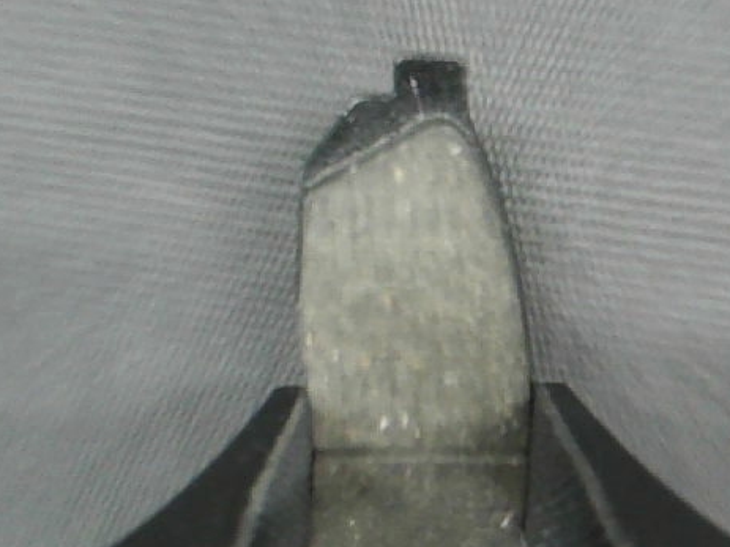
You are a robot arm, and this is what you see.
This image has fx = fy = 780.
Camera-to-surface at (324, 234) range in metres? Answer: 0.113 meters
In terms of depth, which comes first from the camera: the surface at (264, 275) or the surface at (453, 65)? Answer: the surface at (453, 65)
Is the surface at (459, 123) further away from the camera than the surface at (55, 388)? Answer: no
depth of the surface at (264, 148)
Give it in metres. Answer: 0.135 meters
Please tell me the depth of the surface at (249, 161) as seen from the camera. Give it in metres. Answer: 0.135 meters
